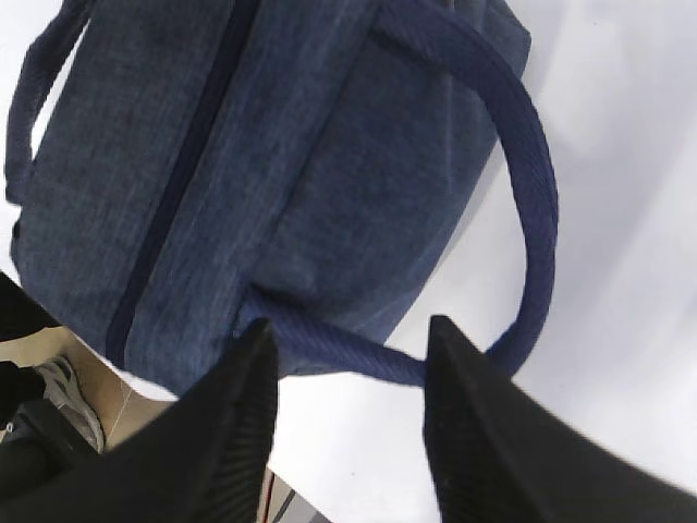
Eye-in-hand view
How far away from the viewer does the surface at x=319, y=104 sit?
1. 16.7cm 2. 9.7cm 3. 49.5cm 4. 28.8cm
1
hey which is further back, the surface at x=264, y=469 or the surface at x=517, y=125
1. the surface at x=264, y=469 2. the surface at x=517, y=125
2
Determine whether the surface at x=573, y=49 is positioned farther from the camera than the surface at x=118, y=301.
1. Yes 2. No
1
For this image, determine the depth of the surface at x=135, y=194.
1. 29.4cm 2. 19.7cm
2
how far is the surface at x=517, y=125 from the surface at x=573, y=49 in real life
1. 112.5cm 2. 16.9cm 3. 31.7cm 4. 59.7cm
2
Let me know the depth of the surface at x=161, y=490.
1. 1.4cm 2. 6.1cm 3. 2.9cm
2
